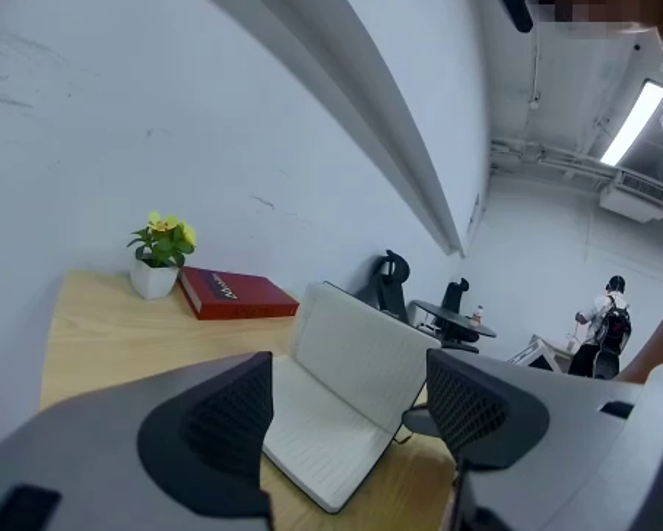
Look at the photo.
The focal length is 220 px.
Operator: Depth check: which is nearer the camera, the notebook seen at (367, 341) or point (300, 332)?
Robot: notebook seen at (367, 341)
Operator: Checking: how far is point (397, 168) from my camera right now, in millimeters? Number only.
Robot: 992
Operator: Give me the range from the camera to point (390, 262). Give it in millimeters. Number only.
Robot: 1011
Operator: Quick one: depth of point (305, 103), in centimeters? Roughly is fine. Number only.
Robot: 53
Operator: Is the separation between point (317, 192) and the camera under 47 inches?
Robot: yes
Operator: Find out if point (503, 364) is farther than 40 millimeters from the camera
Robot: yes
